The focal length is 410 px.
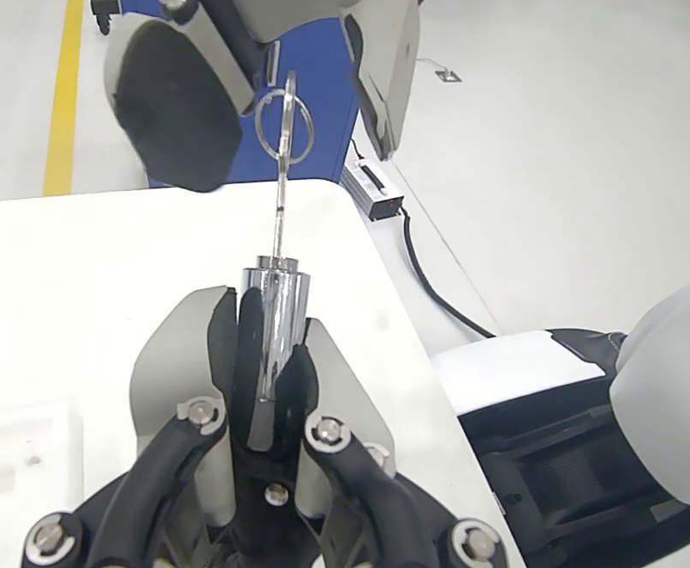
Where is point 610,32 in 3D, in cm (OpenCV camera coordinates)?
(200.7, -191.1, 356.7)

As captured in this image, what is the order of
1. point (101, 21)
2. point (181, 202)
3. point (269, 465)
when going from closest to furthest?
point (269, 465)
point (181, 202)
point (101, 21)

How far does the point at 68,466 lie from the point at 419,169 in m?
1.800

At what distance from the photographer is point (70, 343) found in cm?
40.3

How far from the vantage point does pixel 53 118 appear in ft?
5.123

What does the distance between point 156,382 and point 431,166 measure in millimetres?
1950

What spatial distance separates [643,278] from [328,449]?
2028mm

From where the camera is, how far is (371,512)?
73 mm

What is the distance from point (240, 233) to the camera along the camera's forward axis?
566mm

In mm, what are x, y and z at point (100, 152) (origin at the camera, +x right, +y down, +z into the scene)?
(-938, -520, 1494)

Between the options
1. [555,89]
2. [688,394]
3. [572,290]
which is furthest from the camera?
[555,89]

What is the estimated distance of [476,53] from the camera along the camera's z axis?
2.811 metres

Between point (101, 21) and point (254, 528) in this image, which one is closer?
point (254, 528)

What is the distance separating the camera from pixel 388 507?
0.244 feet

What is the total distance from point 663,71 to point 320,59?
326.1cm

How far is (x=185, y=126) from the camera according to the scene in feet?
0.444

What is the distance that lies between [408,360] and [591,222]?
5.688 feet

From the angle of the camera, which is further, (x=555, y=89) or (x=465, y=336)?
(x=555, y=89)

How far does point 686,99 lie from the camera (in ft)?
9.910

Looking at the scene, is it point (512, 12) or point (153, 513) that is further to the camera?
point (512, 12)

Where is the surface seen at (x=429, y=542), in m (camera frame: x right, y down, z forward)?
(0.015, 0.045, 0.071)

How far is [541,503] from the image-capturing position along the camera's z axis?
0.756 m

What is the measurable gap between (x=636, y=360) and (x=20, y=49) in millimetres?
2658
